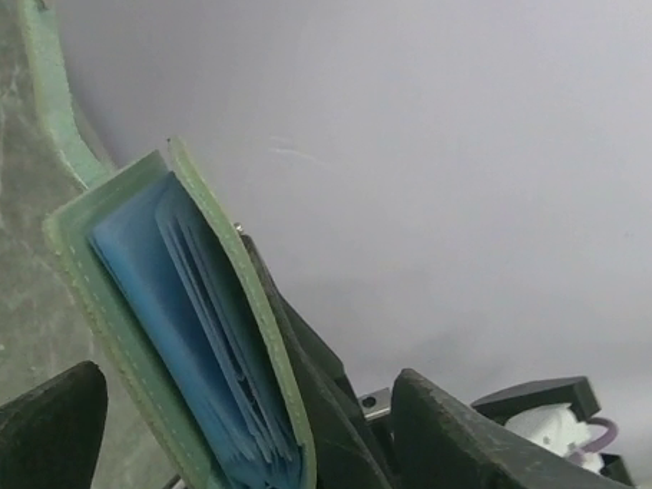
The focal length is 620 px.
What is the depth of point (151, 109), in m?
0.785
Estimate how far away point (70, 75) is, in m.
0.817
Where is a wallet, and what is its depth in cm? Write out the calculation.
Position in the image: (145, 237)
Endpoints: (130, 394), (273, 312)
Size in the image = √((273 - 130)² + (394 - 312)²) = 165 px
Actual size ≈ 2.9 cm
Depth = focal length · actual size / size in the image = 620 · 2.9 / 165 = 10.9 cm
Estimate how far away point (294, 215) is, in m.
0.754
